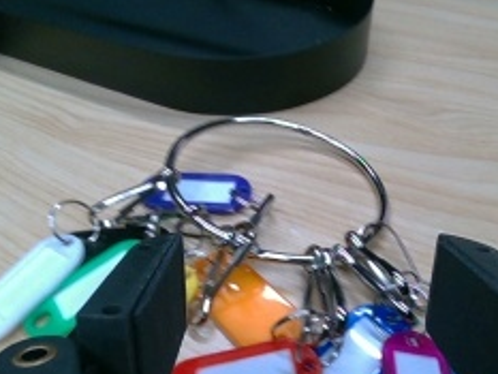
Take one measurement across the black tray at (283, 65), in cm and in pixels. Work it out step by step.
Physical size ≈ 21.5 cm
Opposite edges: (5, 54), (364, 54)
Size in the image = 364 − 5 = 359 px
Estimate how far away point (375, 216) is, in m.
0.184
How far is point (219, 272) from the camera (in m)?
0.154
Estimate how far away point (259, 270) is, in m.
0.164
